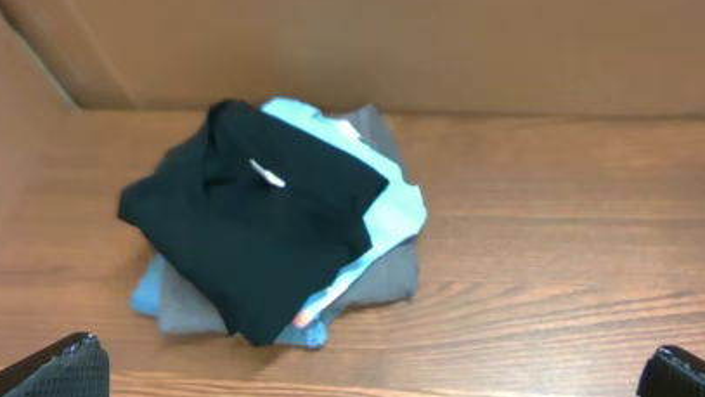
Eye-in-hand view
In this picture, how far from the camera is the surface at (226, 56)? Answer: 0.729m
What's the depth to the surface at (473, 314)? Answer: 0.635m
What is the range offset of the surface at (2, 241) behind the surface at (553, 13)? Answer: 0.141m
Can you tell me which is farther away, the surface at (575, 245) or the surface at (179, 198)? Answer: the surface at (575, 245)
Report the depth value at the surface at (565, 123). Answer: 0.768m
